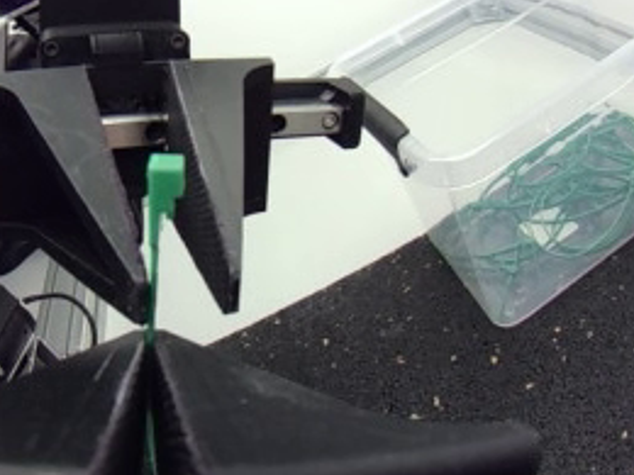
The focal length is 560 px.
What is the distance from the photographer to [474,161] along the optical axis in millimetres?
274

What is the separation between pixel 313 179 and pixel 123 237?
0.57 m

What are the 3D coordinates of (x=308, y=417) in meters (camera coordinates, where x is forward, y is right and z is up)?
(0.055, 0.000, -0.018)

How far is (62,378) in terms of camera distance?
0.07 metres

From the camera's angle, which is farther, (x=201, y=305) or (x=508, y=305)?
(x=201, y=305)

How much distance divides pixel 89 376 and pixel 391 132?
256 mm

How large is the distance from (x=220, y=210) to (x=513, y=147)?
21.0cm

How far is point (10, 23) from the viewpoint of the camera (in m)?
0.20

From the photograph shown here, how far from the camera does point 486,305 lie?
38.9 centimetres

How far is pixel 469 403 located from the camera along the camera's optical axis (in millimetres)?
364

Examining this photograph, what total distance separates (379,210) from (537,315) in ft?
0.74

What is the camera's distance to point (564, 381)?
0.34 metres

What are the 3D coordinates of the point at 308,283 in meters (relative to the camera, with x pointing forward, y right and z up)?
(0.532, -0.007, -0.044)

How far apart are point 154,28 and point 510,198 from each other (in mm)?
233

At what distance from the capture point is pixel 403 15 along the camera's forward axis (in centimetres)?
79.1

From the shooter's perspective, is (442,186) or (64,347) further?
(64,347)

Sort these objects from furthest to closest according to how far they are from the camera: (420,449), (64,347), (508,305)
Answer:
(64,347)
(508,305)
(420,449)

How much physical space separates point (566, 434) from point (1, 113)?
35.1 centimetres

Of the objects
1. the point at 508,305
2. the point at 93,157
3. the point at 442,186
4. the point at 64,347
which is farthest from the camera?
the point at 64,347

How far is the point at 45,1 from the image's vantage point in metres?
0.15

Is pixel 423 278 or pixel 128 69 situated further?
pixel 423 278

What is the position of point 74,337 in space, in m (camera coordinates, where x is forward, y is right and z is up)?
(0.546, -0.254, -0.111)

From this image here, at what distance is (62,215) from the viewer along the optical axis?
0.465 feet
